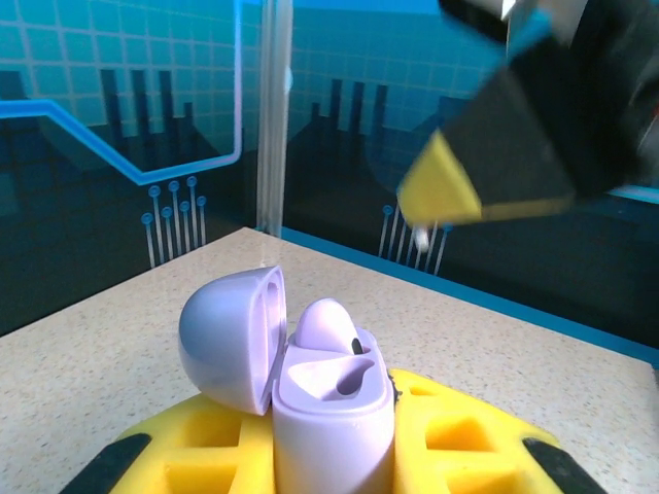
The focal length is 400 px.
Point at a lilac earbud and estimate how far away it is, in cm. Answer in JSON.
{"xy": [325, 328], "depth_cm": 7.7}
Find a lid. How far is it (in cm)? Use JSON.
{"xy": [232, 324], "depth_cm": 5.9}
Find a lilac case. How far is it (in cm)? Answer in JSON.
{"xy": [325, 383], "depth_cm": 6.9}
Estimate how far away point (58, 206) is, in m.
0.489
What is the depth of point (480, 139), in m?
0.156
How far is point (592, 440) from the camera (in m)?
0.410
